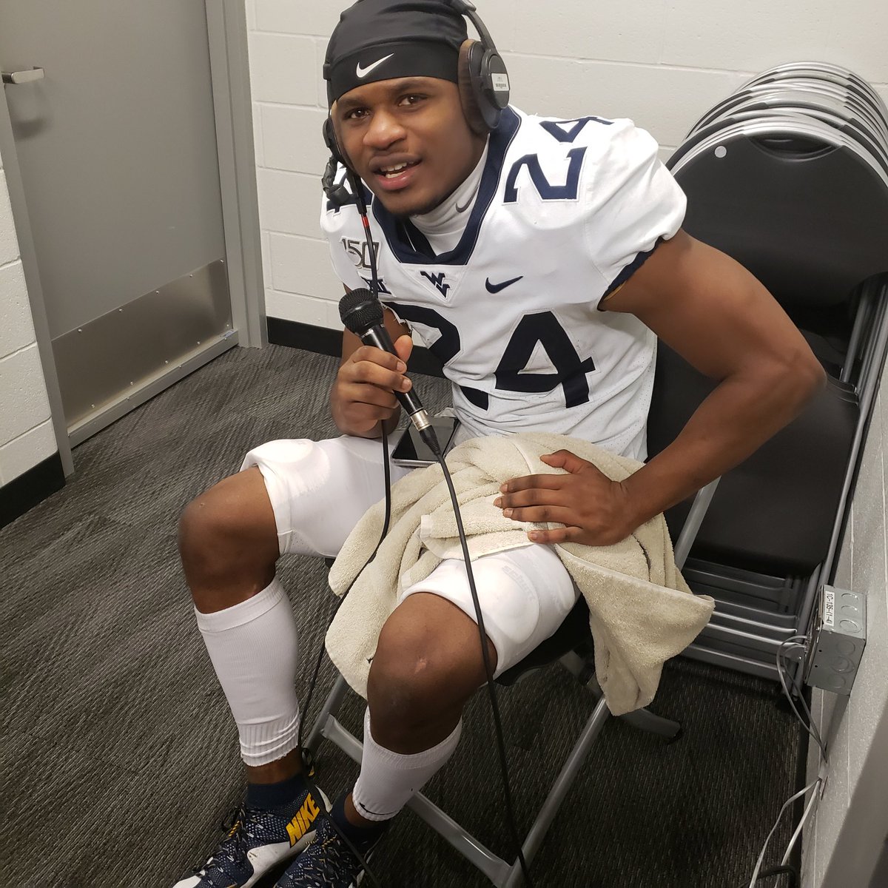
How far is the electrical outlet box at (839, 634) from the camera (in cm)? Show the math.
Endpoints: (849, 590), (826, 691)
True size ~ 14.7 cm
Size in the image = sqrt((849 - 826)**2 + (691 - 590)**2) = 104 px
Focal length ~ 840 px
Depth = focal length * true size / size in the image = 840 * 14.7 / 104 = 118.7 cm
